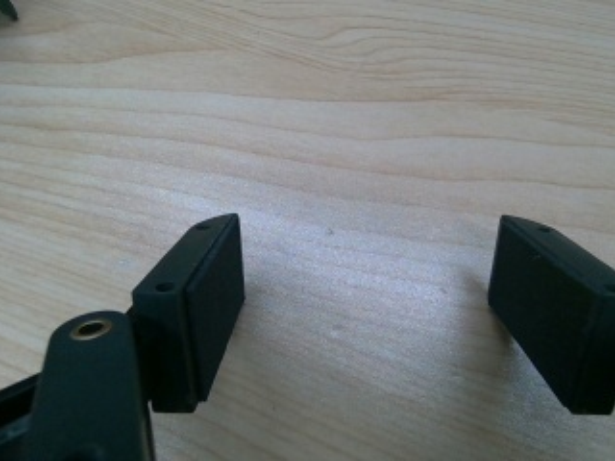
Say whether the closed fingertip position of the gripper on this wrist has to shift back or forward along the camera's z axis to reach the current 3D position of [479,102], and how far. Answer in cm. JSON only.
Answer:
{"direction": "forward", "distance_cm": 2.3}

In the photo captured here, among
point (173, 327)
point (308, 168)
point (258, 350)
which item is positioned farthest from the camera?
point (308, 168)

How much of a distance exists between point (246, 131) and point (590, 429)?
4.69 inches

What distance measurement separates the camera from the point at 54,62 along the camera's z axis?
0.503 ft

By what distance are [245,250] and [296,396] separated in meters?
0.041

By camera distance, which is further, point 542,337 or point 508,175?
point 508,175

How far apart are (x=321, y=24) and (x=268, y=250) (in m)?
0.095

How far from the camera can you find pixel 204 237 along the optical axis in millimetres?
84

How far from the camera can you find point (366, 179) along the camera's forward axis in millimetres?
122

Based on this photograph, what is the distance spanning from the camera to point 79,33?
16.1 centimetres

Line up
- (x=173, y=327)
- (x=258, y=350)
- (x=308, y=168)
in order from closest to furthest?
(x=173, y=327) < (x=258, y=350) < (x=308, y=168)

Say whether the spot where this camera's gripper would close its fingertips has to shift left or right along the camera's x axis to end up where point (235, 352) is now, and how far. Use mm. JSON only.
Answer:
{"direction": "left", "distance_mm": 33}

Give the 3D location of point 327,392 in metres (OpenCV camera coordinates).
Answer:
(0.005, 0.037, 0.096)

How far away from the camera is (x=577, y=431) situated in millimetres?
88

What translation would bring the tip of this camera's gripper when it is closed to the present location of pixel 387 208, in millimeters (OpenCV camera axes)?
(7, -13, 6)

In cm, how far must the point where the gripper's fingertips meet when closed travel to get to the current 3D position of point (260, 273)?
2.9

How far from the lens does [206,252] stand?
0.077m

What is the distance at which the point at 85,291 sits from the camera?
111mm

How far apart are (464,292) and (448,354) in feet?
0.054

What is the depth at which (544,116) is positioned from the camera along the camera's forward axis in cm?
13.1

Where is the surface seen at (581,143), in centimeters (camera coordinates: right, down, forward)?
(8.6, -2.7, 12.5)

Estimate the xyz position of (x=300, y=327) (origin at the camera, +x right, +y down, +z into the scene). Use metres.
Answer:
(-0.001, 0.024, 0.103)

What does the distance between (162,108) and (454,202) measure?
0.098 meters

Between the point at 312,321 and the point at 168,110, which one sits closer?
the point at 312,321

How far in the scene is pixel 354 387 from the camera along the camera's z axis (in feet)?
0.315

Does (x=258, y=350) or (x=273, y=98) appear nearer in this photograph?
(x=258, y=350)

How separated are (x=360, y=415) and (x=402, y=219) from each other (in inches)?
2.05
